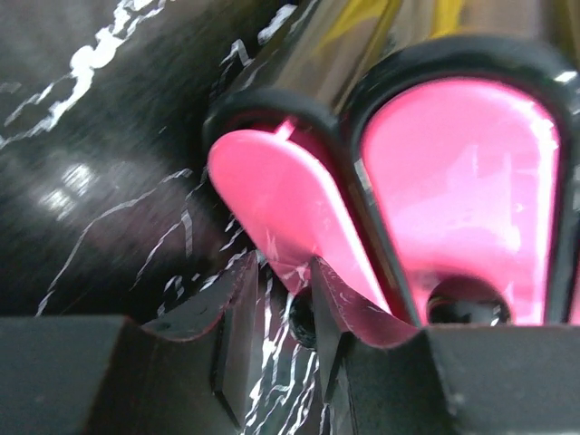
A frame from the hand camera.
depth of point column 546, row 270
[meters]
0.113
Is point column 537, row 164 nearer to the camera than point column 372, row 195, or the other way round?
point column 537, row 164
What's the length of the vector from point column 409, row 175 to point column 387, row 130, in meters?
0.016
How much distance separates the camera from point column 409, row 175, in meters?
0.105
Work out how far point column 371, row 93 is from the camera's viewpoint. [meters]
0.093
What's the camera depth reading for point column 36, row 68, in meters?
0.095
